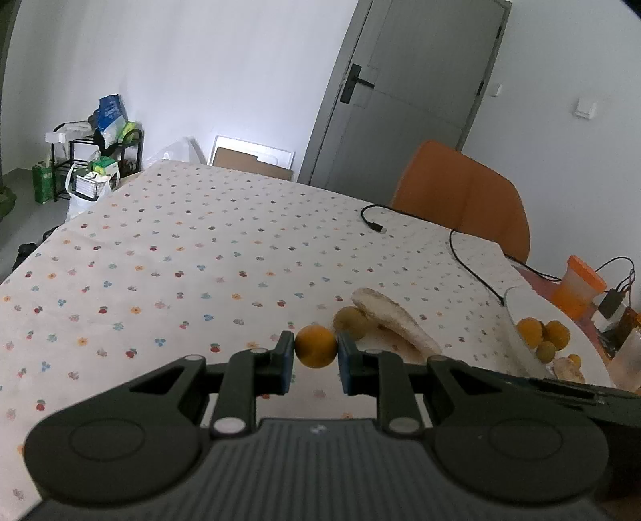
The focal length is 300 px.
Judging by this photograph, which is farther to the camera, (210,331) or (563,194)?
(563,194)

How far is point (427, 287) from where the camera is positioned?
13.39 inches

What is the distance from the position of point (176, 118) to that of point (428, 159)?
1447 mm

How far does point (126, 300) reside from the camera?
189 millimetres

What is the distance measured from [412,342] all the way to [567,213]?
1089mm

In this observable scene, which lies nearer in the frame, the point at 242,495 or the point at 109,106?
the point at 242,495

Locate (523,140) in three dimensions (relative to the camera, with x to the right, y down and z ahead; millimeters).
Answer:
(975, -609, 1086)

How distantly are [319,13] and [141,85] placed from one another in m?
1.09

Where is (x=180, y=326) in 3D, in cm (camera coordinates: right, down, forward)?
(-9.7, 4.1, 19.1)

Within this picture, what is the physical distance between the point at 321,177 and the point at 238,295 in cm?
154.8

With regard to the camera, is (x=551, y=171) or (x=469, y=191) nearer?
(x=469, y=191)

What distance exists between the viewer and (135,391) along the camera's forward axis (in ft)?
0.23

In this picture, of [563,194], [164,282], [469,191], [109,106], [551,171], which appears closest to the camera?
[164,282]

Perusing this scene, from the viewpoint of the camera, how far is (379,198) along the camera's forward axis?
1768 millimetres

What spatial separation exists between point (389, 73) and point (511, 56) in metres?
0.77

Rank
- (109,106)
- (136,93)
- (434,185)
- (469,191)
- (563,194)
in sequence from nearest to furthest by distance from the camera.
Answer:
(434,185) → (469,191) → (563,194) → (109,106) → (136,93)

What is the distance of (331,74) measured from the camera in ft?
4.44

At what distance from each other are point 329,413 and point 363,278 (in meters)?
0.17

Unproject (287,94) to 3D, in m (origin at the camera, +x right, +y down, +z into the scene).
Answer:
(-0.171, -0.943, 1.420)

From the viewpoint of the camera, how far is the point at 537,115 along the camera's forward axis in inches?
38.50

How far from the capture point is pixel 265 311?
231mm

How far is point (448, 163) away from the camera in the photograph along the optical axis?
27.80 inches

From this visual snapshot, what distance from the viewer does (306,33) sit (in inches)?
48.27
